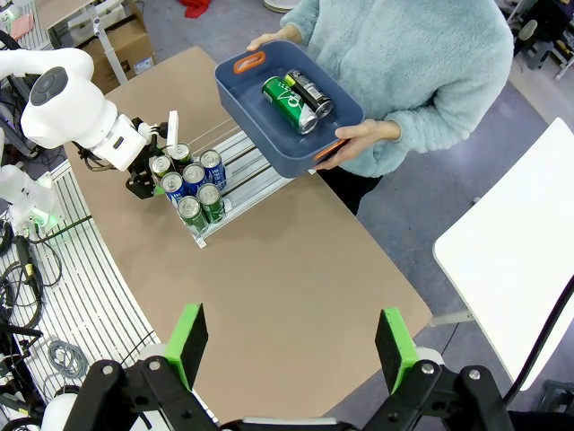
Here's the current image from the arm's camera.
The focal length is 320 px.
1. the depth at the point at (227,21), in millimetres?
2291 millimetres
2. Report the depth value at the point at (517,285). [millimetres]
817 millimetres
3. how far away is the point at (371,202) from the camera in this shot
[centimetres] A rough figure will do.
187 centimetres
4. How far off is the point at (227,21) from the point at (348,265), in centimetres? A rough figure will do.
242 centimetres
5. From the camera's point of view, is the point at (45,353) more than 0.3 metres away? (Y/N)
Y
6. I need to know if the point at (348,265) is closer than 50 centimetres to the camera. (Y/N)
N
